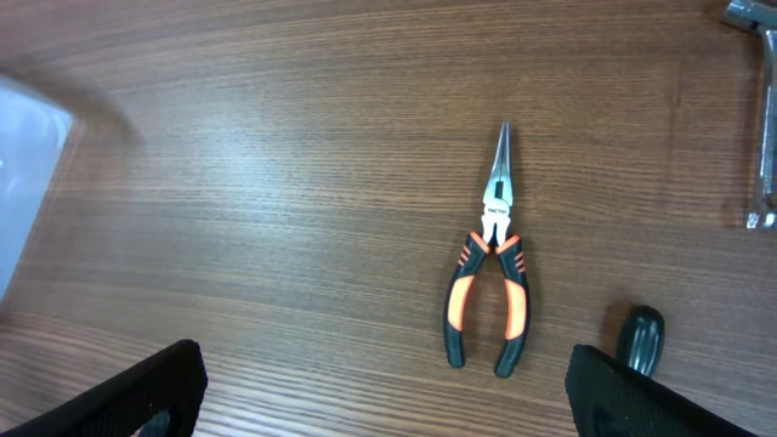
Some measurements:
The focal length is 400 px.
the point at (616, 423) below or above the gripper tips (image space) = below
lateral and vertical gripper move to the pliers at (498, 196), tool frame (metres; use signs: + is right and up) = [0.073, -0.023]
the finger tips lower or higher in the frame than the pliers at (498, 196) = lower
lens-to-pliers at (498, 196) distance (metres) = 0.257
